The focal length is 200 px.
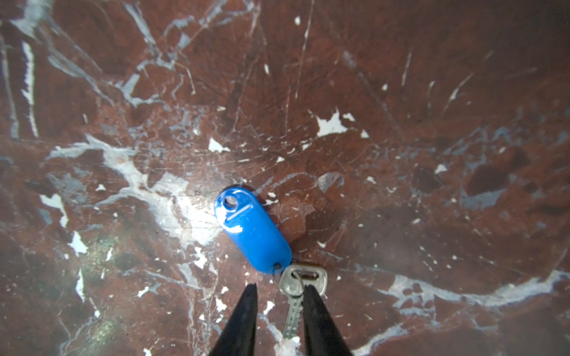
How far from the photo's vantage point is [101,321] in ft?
0.412

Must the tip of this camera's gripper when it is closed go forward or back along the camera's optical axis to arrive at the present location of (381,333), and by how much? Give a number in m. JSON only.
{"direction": "forward", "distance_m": 0.025}

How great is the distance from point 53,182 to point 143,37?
0.080 meters

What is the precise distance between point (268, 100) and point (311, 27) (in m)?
0.028

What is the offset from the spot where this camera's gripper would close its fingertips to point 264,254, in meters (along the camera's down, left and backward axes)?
(-0.016, 0.005, -0.004)

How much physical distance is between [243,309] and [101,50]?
0.356 ft

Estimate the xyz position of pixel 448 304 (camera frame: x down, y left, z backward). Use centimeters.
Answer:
(6.5, -9.4, -11.0)

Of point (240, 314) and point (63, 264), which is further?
point (63, 264)

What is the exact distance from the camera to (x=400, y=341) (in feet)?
0.395

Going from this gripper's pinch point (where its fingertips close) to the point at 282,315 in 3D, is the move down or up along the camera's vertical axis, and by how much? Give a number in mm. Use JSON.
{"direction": "down", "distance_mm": 24}

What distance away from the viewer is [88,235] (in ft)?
0.347

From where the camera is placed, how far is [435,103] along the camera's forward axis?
0.079 metres

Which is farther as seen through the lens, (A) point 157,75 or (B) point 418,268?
(B) point 418,268

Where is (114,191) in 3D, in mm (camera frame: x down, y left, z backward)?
(6, 79, -97)

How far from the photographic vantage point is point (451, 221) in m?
0.095

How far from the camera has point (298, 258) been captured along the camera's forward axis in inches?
4.12

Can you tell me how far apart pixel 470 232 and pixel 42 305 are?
245 mm

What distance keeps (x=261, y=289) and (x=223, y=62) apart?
107mm

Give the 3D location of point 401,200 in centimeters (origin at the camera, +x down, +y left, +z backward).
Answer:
(0.9, -5.7, -9.3)

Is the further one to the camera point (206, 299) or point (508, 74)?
point (206, 299)

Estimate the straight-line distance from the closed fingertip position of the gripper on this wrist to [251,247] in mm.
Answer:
23

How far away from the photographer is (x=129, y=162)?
0.092 metres

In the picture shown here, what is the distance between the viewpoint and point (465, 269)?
103mm

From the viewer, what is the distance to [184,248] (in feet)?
0.347

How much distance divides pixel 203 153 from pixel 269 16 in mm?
56
